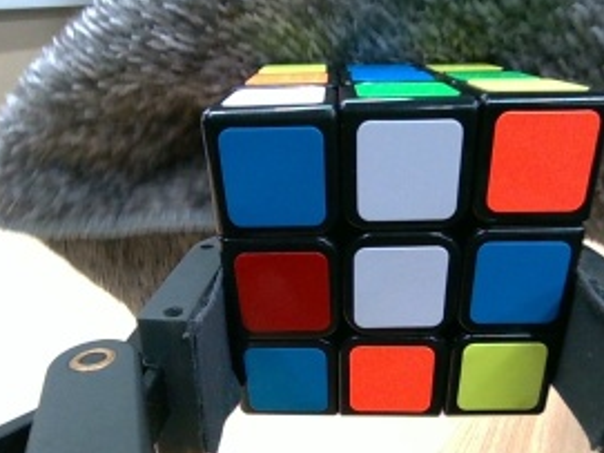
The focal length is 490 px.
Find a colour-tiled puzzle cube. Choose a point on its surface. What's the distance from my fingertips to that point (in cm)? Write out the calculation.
Where the fingertips would meet: at (377, 290), depth ≈ 11.4 cm
Colour-tiled puzzle cube: at (404, 172), depth ≈ 7.4 cm
Ahead = object depth - fingertip depth = 7.4 - 11.4 = -4.0 cm
Right of the fingertips ≈ 0.1 cm
Down from the fingertips ≈ -2.1 cm
Total distance = sqrt(ahead^2 + right^2 + down^2) = sqrt((-4.0)^2 + 0.1^2 + (-2.1)^2) = 4.5 cm
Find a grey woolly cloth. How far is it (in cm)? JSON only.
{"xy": [94, 184], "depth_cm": 12.9}
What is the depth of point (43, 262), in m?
0.366
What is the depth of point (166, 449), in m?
0.078
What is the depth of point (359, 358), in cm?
8.8
